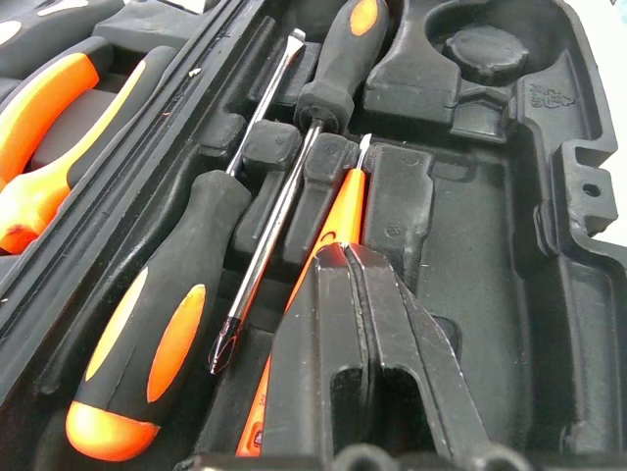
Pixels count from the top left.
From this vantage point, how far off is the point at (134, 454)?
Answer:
around 9.1 cm
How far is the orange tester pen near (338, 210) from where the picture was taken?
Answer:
around 11.8 cm
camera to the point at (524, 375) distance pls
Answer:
around 10.4 cm
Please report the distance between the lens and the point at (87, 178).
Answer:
around 11.8 cm
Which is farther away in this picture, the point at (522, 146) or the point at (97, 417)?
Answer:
the point at (522, 146)
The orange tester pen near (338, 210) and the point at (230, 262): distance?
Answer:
around 3.7 cm
